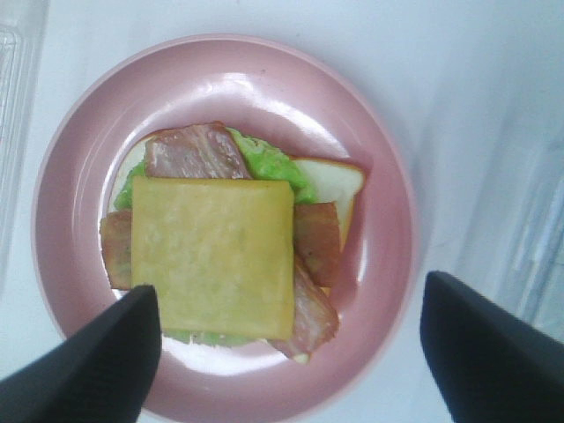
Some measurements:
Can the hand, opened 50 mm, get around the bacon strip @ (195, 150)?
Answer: Yes.
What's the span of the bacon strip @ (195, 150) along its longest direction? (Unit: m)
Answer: 0.049 m.
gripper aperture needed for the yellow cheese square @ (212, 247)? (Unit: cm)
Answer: 8.5 cm.
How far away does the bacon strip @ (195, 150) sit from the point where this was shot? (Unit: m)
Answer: 0.222 m.
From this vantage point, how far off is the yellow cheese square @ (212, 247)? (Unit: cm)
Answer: 21.8 cm.
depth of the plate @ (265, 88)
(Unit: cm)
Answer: 23.9 cm.
